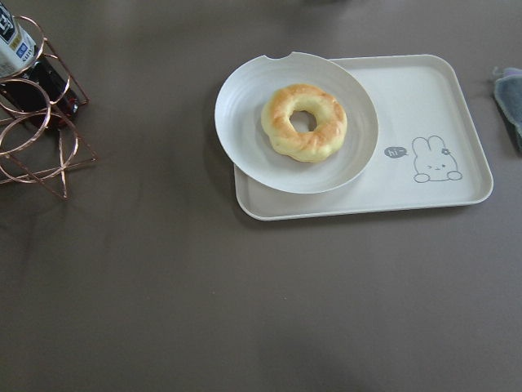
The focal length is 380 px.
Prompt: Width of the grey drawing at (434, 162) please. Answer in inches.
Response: 1.9 in

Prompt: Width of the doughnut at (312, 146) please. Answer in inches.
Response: 4.1 in

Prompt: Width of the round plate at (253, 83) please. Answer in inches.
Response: 8.1 in

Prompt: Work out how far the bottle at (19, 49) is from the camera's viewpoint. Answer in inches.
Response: 15.2 in

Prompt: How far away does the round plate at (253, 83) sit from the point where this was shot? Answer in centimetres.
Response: 48.7 cm

